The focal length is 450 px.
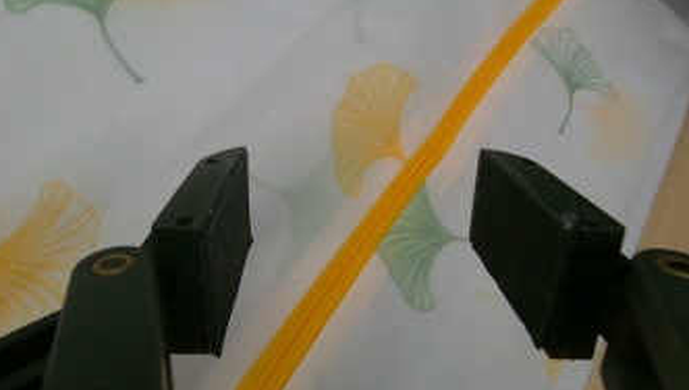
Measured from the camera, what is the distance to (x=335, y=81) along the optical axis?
18.2 cm

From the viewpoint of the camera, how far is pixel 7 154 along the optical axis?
0.134 meters

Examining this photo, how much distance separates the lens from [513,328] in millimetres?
183

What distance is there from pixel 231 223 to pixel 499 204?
5.5 centimetres

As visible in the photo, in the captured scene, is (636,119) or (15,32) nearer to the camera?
(15,32)

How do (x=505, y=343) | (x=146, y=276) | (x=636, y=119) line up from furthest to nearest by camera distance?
(x=636, y=119), (x=505, y=343), (x=146, y=276)

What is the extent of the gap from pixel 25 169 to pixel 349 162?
110 mm

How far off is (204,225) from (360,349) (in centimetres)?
10.3

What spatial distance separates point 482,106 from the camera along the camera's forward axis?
0.679 feet

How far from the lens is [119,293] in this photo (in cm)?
6.1

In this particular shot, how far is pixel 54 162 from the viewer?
0.138 m

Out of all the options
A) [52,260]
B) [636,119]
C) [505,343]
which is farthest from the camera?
[636,119]

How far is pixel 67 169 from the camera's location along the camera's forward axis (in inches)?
5.48

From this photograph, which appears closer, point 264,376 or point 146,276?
point 146,276

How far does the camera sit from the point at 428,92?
0.198m

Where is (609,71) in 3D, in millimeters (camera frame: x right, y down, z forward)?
(141, -66, 246)

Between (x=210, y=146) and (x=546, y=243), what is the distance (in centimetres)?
11.7

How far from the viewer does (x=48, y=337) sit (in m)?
0.064

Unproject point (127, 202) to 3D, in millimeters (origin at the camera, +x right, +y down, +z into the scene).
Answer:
(-71, 2, 143)

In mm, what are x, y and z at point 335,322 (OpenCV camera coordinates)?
(-3, 44, 157)

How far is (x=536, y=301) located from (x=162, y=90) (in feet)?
0.446

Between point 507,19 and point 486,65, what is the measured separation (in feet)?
0.110
